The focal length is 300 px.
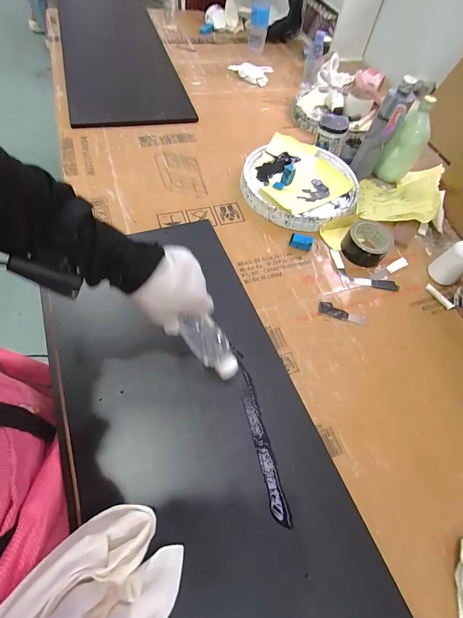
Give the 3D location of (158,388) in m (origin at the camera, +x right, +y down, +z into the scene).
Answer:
(-0.118, 0.127, 0.481)

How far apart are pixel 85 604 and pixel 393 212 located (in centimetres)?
87.3

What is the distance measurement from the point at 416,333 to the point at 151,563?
22.61 inches

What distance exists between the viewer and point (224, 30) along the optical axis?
1.146 m

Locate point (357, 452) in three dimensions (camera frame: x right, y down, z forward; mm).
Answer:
(199, 226, 474)

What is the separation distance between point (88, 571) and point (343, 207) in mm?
770

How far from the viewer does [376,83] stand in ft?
3.044

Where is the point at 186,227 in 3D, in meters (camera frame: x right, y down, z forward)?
(-0.100, -0.183, 0.671)

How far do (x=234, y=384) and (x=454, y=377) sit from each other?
0.406 meters

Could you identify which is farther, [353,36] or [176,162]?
[353,36]

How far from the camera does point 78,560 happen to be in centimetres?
32.2

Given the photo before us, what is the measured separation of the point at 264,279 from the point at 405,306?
293mm

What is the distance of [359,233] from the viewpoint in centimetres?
67.5

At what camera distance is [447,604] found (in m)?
0.382

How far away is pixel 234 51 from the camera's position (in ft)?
3.618

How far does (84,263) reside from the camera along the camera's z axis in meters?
0.335

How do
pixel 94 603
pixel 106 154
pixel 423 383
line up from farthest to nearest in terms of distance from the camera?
pixel 106 154 > pixel 423 383 > pixel 94 603

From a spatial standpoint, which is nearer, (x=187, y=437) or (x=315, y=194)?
(x=187, y=437)

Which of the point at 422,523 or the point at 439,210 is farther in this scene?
the point at 439,210

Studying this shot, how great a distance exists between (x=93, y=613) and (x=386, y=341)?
570mm

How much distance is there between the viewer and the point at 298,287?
0.621 metres

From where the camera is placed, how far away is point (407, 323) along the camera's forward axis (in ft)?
1.953

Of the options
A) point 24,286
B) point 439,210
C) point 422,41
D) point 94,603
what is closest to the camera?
point 94,603
